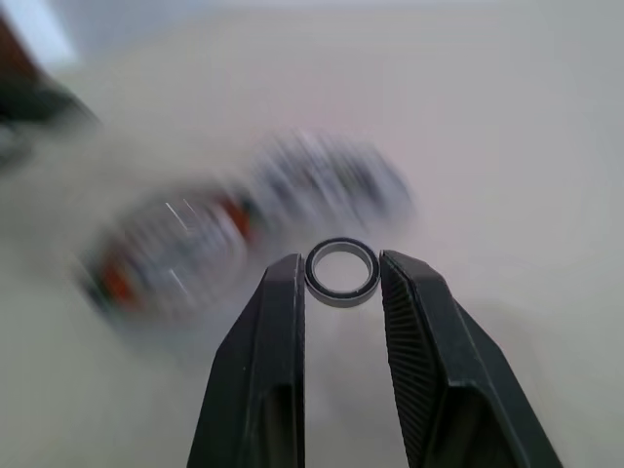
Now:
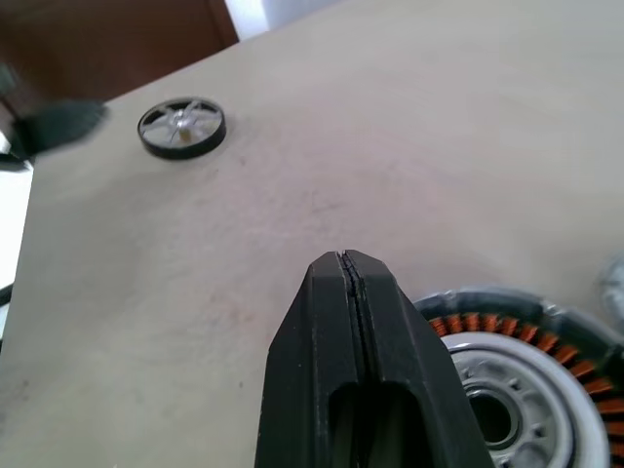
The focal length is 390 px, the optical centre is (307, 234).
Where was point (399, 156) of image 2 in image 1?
[152, 123]
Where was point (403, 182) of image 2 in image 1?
[153, 138]
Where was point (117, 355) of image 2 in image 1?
out of view
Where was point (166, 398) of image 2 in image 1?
out of view
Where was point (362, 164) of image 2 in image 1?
[123, 133]
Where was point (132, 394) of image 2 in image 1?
out of view
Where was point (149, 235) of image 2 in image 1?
out of view
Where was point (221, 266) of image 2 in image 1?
out of view
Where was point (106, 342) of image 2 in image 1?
out of view
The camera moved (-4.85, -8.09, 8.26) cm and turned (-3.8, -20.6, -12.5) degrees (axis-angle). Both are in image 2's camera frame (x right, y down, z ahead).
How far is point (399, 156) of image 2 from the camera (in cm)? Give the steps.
In image 1: (152, 123)
Lens distortion: small
Corrected for the turn = (152, 123) rotated by (3.8, 20.6, 12.5) degrees = (326, 87)
Shift in x = 326 - 399 = -73 px
Pixels from centre = 326 - 307 = 19 px
Depth = (focal length * move right - pixels from centre * move ahead) / shift = (390 * (-4.85) - 19 * 8.26) / (-73) = (-1891.5 - 156.94) / (-73) = -2048.44 / (-73) = 28.1 cm
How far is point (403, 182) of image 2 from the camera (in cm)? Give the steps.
In image 1: (153, 138)
Lens distortion: small
Corrected for the turn = (153, 138) rotated by (3.8, 20.6, 12.5) degrees = (324, 102)
Shift in y = 102 - 182 = -80 px
Pixels from centre = 102 - 234 = -132 px
Depth = (focal length * move down - pixels from centre * move ahead) / shift = (390 * (-8.09) - (-132) * 8.26) / (-80) = (-3155.1 - (-1090.32)) / (-80) = -2064.78 / (-80) = 25.8 cm
